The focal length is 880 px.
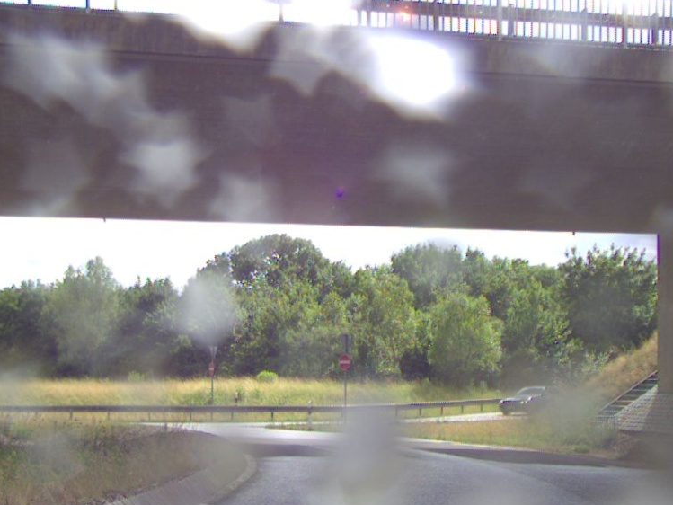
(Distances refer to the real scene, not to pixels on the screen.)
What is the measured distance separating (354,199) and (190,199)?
3827 mm

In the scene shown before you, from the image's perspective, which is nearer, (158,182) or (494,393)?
(158,182)

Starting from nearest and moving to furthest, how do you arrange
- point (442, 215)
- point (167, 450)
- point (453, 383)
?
point (167, 450) → point (442, 215) → point (453, 383)

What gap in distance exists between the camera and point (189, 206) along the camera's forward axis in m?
21.7

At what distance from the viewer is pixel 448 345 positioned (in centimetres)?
6196

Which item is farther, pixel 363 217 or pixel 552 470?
pixel 363 217

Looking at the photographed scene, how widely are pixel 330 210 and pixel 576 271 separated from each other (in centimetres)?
6060

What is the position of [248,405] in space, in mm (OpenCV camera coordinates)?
(-4954, 8180, 48684)

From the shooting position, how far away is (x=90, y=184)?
1876 centimetres

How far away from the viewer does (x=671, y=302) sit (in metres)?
27.0

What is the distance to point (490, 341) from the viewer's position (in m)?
62.5

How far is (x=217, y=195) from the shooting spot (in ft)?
66.8

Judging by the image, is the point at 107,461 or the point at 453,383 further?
the point at 453,383

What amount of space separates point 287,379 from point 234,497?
45.0m

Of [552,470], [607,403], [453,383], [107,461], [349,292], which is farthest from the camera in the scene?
[349,292]

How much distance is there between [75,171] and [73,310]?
63021 mm

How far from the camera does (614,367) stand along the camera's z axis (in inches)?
1236

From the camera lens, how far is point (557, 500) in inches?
420

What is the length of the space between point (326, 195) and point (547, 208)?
5.84 m

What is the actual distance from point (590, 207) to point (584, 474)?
10189 mm

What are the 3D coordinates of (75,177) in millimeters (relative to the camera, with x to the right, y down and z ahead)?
(-5395, -1495, 18053)

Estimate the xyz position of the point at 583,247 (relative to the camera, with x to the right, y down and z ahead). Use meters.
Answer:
(21.34, -0.15, 81.31)

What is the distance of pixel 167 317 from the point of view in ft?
248
